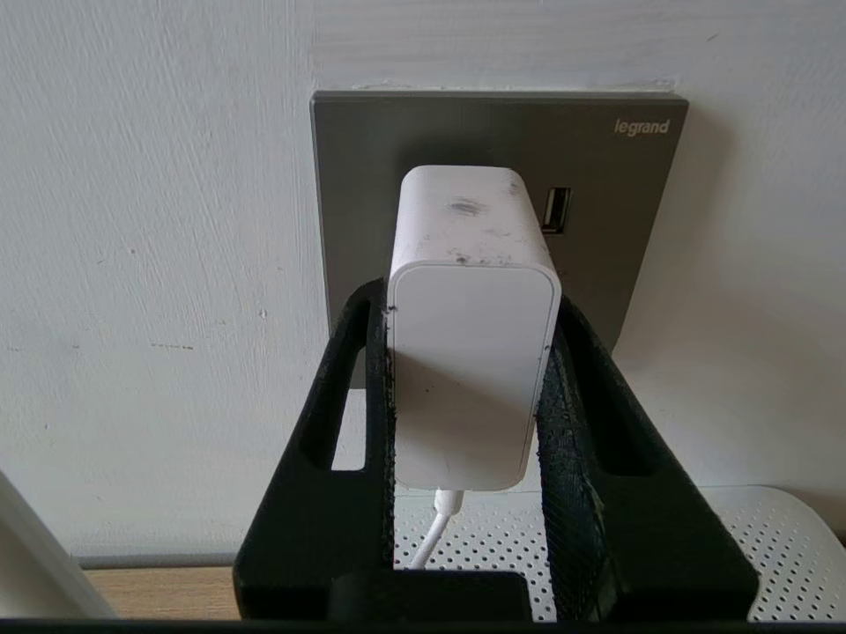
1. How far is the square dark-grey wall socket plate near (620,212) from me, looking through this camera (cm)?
14.4 centimeters
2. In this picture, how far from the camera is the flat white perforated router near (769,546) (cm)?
20.1 centimeters
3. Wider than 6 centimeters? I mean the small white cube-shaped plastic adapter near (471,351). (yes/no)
no
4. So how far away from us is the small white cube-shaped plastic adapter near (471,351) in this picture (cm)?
10.3 centimeters
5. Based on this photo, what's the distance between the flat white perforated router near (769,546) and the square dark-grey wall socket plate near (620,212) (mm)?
142 millimeters
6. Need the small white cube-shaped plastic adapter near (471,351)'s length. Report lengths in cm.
7.0 centimeters
